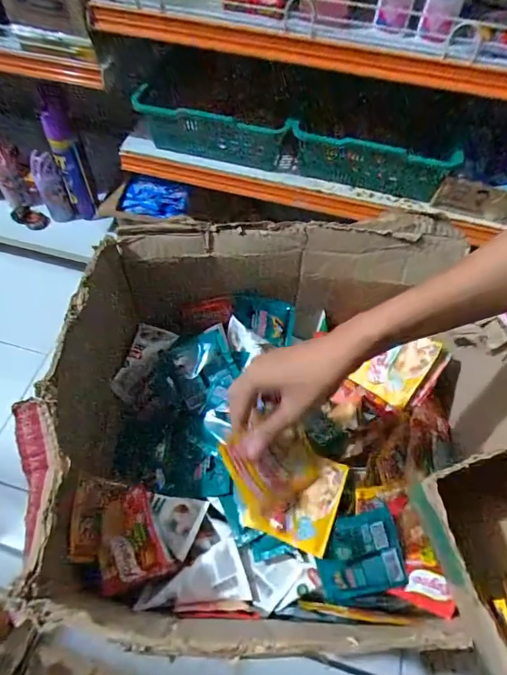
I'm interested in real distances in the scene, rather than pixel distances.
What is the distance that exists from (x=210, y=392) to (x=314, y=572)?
0.218 m

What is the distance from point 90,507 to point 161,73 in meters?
0.711

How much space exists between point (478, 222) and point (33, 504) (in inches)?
32.58

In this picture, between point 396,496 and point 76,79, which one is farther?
point 76,79

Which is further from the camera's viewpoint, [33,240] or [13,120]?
[33,240]

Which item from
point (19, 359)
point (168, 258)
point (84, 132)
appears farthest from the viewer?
point (19, 359)

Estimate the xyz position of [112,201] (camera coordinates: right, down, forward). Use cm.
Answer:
(-34.9, -33.6, 106.2)

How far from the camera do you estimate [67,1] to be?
66.7 cm

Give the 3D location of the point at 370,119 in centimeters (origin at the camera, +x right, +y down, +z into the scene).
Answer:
(18.8, -35.2, 69.2)

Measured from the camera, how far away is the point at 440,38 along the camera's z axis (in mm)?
621

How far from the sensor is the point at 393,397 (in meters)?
0.487

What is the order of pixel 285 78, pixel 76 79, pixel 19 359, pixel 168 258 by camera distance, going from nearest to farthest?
pixel 168 258 → pixel 285 78 → pixel 76 79 → pixel 19 359

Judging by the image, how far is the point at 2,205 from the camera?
110.8cm

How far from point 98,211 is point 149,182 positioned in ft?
0.551

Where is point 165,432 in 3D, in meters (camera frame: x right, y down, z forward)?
(-0.102, 0.111, 0.498)

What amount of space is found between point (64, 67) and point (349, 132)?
1.708 ft

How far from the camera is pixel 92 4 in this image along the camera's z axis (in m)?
0.662

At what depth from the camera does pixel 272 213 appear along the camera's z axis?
3.466 ft

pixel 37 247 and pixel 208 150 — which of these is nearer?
pixel 208 150

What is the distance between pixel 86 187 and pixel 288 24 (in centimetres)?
62.1

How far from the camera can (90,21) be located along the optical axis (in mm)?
681

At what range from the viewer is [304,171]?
835mm

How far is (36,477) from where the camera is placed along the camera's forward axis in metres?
0.339
